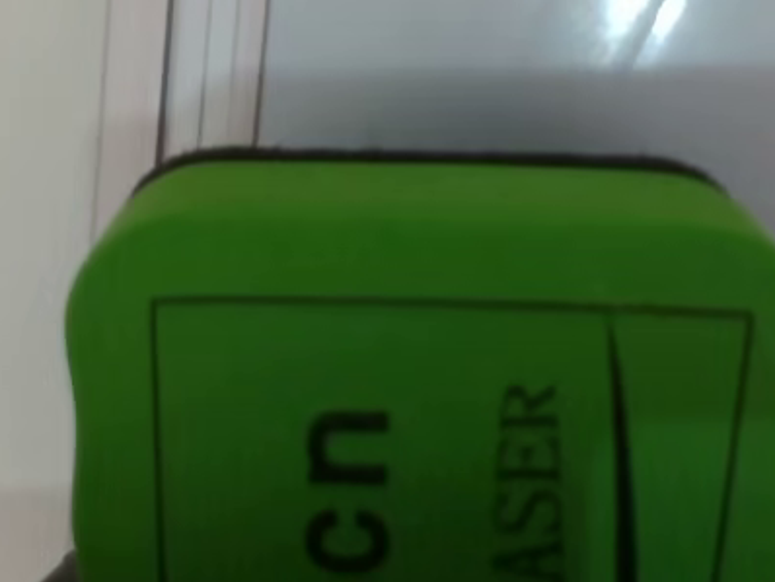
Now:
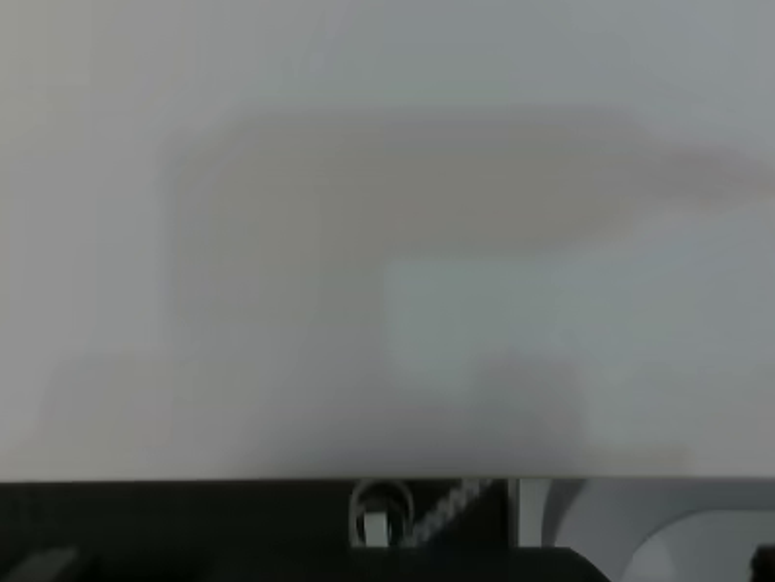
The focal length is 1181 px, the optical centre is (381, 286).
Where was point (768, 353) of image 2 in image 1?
out of view
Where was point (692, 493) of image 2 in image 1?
out of view
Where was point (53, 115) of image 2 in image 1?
out of view
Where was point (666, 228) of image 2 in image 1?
out of view
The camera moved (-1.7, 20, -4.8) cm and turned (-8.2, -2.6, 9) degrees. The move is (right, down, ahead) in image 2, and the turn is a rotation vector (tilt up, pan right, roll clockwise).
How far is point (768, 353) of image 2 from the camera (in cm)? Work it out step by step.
Match in image 1: out of view, so can't triangulate
Estimated depth: about 27.5 cm
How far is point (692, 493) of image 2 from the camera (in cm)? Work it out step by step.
Match in image 1: out of view, so can't triangulate
Estimated depth: about 40.5 cm
